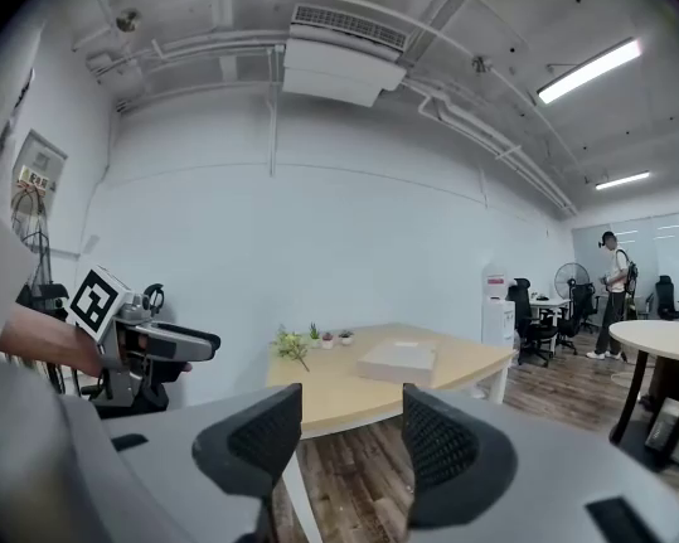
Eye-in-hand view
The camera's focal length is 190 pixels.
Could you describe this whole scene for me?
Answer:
This is an office-like room with pale walls, a wood-look floor and exposed pipes along the ceiling. A light wooden table with small plants and a flat white box stands beyond the dark gripper fingers, and an arm on the left holds a device with a black-and-white marker. In the background on the right, a person in a dark cap stands near office chairs and a large fan.
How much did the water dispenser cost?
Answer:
I can't tell its price from a photo.
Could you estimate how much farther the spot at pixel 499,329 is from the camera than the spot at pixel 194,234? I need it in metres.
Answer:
0.39 m
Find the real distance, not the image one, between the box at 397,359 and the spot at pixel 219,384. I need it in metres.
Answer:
1.37 m
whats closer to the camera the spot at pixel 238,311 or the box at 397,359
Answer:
The box at 397,359
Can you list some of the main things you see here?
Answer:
Tables, potted plants, a white box, office chairs, a water dispenser, a fan, a person
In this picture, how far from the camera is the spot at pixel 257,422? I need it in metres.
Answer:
0.06 m
